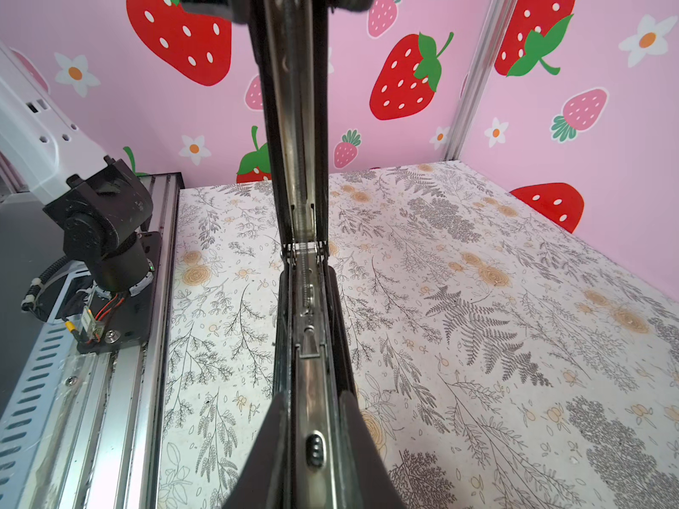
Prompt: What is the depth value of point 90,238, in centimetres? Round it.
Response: approx. 27 centimetres

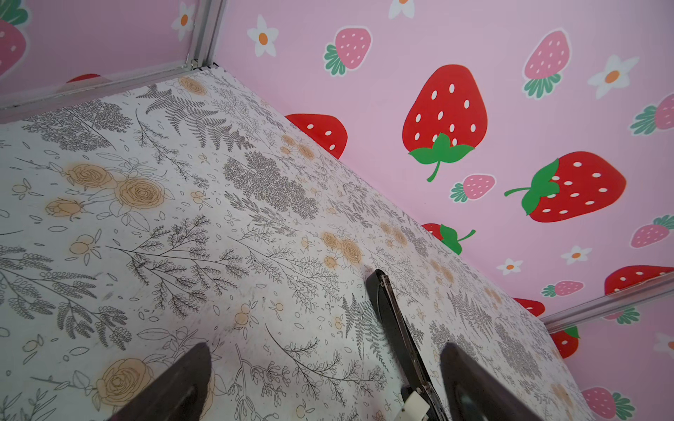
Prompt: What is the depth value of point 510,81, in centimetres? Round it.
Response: approx. 45 centimetres

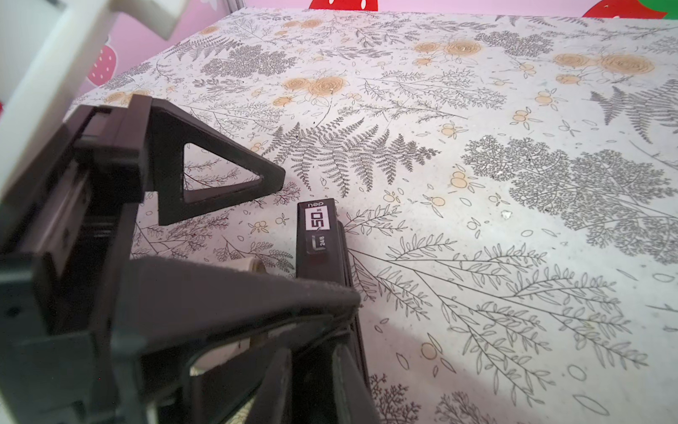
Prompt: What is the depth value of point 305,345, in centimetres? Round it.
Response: approx. 10 centimetres

